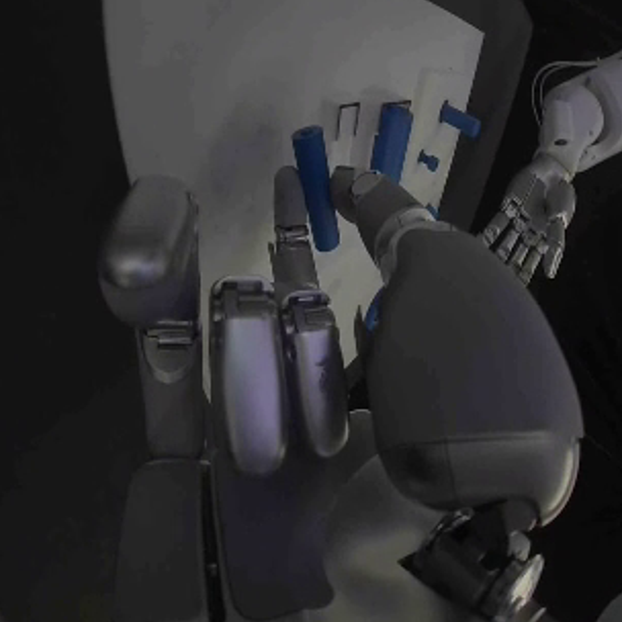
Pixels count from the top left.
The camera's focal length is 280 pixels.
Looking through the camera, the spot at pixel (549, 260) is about 9.6 in away.
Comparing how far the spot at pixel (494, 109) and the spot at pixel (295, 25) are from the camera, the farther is the spot at pixel (494, 109).
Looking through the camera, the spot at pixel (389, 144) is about 6.7 in away.
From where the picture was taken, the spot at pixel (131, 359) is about 5.9 in away.
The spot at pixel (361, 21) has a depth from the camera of 5.2 in.
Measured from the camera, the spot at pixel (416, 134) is 8.9 in away.
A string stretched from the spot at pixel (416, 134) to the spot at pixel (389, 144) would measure 3.3 in.
